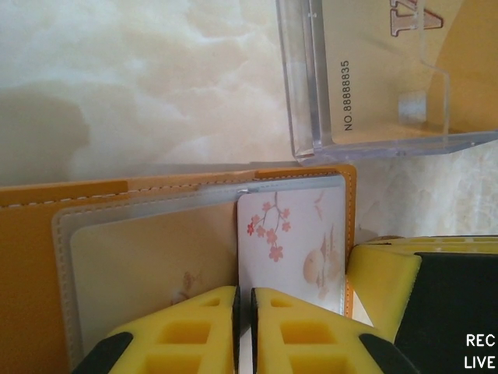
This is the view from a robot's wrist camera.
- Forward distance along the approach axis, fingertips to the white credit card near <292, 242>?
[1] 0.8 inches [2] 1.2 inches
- [1] 0.8 inches
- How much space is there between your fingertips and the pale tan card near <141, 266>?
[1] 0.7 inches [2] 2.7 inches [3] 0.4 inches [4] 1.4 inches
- [4] 1.4 inches
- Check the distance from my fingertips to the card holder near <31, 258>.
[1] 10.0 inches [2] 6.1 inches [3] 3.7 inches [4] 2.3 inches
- [4] 2.3 inches
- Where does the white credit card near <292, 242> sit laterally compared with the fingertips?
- right: 0.6 inches
